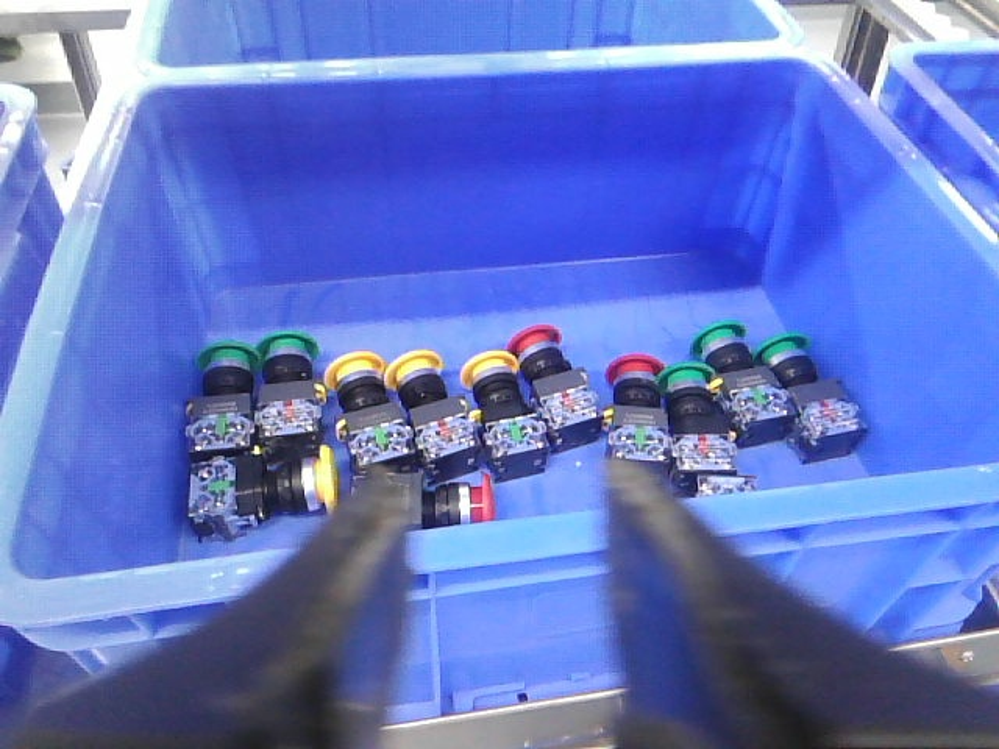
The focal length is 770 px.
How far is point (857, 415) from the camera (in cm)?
45.5
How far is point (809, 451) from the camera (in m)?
0.46
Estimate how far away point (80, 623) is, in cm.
24.5
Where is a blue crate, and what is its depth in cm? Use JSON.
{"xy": [184, 31], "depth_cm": 52.6}
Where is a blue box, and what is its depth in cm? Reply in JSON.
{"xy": [28, 206], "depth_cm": 40.3}
